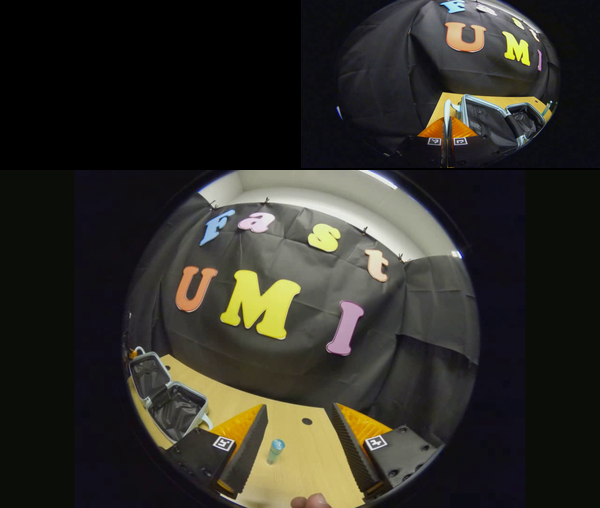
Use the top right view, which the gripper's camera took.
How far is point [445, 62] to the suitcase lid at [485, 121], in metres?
0.443 m
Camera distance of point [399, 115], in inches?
15.8 in
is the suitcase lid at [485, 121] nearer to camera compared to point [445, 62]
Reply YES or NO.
YES
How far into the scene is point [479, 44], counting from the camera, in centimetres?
42.9 cm
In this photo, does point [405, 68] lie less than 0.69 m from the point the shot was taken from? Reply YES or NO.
YES
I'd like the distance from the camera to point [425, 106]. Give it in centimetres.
55.9 cm
